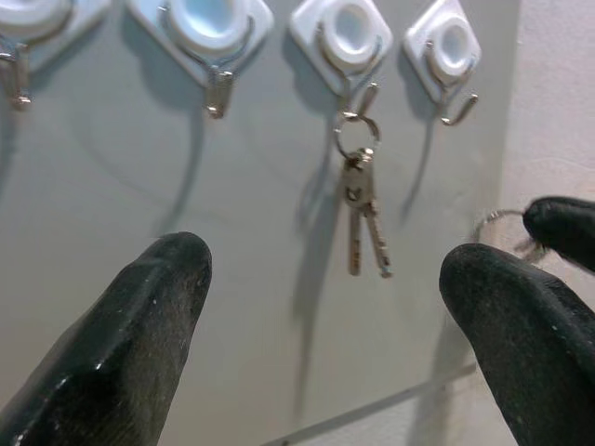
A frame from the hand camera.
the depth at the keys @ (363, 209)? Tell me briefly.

About 0.173 metres.

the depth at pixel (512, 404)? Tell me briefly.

About 0.073 metres.

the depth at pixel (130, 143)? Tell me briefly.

About 0.142 metres.

